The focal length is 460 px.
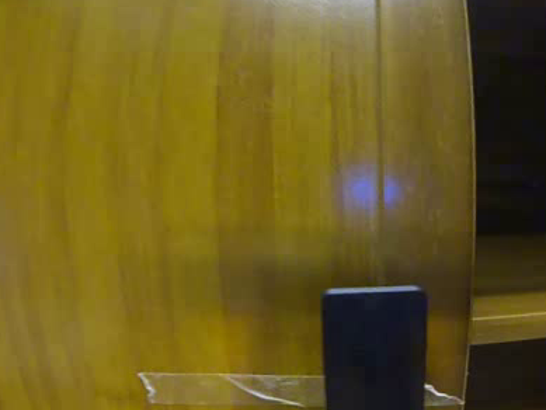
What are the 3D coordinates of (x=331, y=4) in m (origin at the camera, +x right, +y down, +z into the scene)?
(0.017, -0.081, 0.145)

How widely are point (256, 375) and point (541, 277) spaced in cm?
16.1

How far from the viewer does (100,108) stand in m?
0.155

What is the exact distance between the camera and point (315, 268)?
0.503 feet

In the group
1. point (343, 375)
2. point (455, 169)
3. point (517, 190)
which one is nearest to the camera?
point (343, 375)

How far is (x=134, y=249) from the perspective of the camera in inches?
6.22

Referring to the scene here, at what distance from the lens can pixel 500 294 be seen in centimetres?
17.9

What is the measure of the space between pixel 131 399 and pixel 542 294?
18.6 centimetres

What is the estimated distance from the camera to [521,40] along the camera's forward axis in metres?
0.351

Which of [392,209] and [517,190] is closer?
[392,209]

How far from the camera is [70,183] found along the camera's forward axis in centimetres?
15.8

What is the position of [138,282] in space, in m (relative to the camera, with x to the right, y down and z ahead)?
(-0.051, 0.031, 0.159)

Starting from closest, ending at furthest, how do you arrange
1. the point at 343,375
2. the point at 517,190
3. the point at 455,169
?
the point at 343,375 < the point at 455,169 < the point at 517,190

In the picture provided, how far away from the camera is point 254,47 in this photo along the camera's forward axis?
5.87 inches

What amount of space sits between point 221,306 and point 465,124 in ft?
0.373

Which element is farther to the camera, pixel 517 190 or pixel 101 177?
pixel 517 190

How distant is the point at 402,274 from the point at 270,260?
46mm

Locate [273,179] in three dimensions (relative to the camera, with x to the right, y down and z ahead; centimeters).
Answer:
(0.0, -1.0, 15.3)

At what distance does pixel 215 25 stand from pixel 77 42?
5.5 centimetres

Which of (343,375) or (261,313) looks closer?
(343,375)

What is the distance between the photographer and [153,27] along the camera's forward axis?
5.96 inches

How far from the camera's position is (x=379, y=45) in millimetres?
145

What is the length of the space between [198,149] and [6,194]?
0.084m
